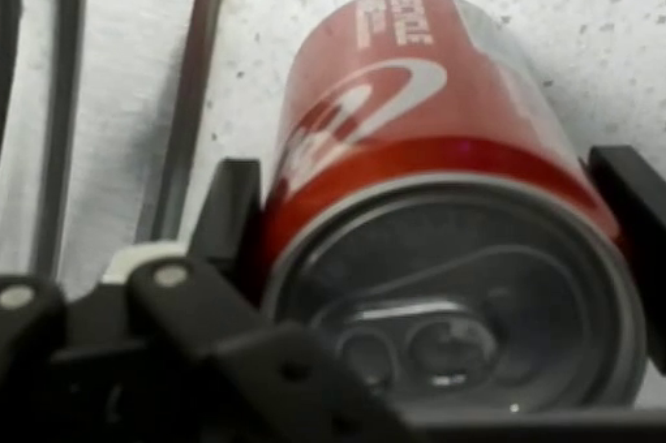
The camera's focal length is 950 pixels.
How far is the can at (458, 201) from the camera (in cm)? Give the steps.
Physical size ≈ 4.8 cm
Edge pixels: (263, 222), (593, 187)
Apparent size = √((593 − 263)² + (222 − 187)²) = 332 px
Distance = focal length × physical size / apparent size = 950 × 4.8 / 332 = 13.7 cm
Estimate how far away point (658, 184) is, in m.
0.150
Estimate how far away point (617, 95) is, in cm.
22.5
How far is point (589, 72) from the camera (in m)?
0.225
